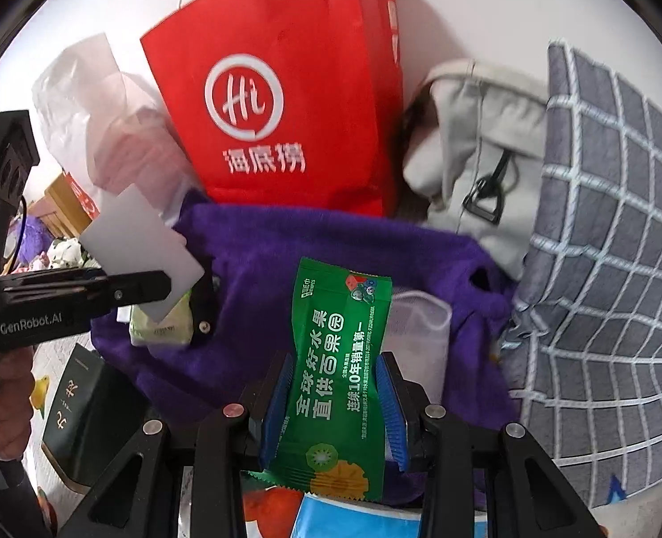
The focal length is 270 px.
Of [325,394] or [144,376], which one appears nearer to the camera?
[325,394]

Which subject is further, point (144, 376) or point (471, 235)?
point (471, 235)

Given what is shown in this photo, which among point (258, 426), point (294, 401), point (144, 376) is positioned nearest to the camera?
point (258, 426)

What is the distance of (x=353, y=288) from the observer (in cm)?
15.2

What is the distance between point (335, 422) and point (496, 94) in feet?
0.72

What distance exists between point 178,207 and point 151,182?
53 millimetres

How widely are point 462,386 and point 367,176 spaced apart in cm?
17.7

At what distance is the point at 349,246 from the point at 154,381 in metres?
0.20

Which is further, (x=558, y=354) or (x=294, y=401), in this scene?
(x=558, y=354)

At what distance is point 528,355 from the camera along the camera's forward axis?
0.14 meters

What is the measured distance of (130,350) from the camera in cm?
19.3

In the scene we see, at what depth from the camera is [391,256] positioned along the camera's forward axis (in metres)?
0.24

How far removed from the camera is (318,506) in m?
0.09

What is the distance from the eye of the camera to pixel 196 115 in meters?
0.22

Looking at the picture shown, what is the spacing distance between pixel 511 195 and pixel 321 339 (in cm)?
17.4

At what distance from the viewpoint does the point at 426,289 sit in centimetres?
20.8

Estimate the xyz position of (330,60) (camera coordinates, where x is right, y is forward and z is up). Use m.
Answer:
(-0.001, 0.155, 0.151)

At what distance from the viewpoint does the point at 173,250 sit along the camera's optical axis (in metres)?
0.15

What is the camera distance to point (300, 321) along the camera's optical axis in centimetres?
13.6

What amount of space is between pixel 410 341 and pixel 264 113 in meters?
0.21

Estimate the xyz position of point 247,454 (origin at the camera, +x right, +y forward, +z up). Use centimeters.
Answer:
(-2.3, 6.0, -5.1)

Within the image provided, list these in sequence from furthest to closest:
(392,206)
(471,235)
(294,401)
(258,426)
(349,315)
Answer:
(392,206), (471,235), (349,315), (294,401), (258,426)

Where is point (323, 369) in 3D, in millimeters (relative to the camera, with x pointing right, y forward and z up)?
(-3, 117, -45)
